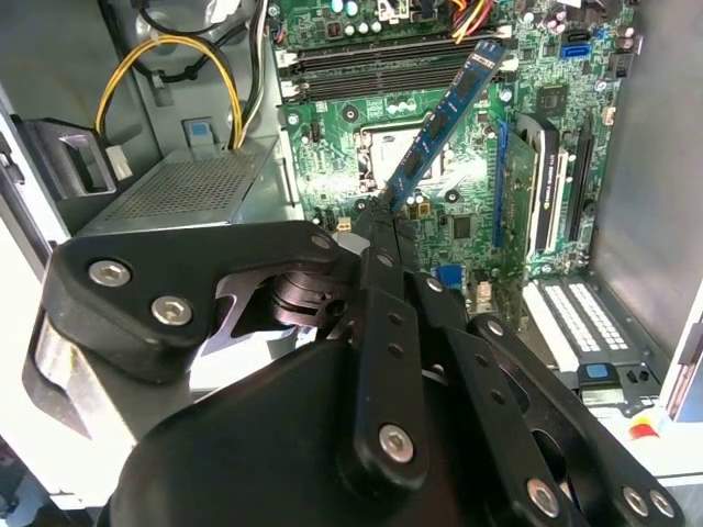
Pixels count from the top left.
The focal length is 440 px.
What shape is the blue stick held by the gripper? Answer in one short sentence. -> It is a long, thin rectangle.
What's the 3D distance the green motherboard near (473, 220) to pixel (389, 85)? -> 13.2 centimeters
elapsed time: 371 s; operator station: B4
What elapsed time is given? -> 371 s
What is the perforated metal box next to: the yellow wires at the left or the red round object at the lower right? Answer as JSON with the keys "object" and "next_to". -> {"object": "perforated metal box", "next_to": "yellow wires"}
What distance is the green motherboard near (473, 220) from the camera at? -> 36.7 centimeters
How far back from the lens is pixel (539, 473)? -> 7.0 centimeters
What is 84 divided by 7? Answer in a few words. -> It is 12.
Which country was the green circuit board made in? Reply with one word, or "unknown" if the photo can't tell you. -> Unknown
